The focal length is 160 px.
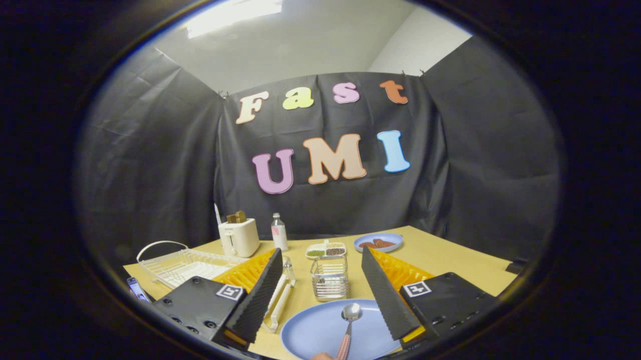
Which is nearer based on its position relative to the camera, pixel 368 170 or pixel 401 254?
pixel 401 254

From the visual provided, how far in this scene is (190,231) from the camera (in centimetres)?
71.8

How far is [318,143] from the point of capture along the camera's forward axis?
1019mm

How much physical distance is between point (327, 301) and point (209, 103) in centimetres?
157.1

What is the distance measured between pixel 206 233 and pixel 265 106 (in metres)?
1.149

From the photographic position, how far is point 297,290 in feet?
1.099

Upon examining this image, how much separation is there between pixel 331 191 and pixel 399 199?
0.421 meters

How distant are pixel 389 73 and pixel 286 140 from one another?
1.103 m

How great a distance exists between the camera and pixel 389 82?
3.207 ft

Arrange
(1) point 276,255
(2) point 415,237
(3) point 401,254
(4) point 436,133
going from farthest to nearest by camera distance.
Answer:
(4) point 436,133, (2) point 415,237, (3) point 401,254, (1) point 276,255

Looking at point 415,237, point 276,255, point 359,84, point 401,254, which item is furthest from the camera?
point 359,84

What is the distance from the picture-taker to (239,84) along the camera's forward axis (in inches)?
50.86

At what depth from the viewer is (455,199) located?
0.808 m

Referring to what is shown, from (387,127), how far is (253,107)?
1.042 m

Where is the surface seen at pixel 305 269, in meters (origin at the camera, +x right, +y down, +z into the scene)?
(-0.060, 0.311, 0.468)

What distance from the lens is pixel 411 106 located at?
0.937 m

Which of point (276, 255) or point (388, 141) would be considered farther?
point (388, 141)

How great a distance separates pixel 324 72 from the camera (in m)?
1.302

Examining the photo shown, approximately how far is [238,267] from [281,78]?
186.1 cm

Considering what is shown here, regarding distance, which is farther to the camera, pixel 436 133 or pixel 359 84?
pixel 359 84

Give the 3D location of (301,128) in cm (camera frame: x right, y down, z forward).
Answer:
(-15.2, -44.8, 103.6)

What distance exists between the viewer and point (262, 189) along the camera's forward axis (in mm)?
1049

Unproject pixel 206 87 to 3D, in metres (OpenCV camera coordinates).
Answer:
(-0.984, -0.958, 0.835)
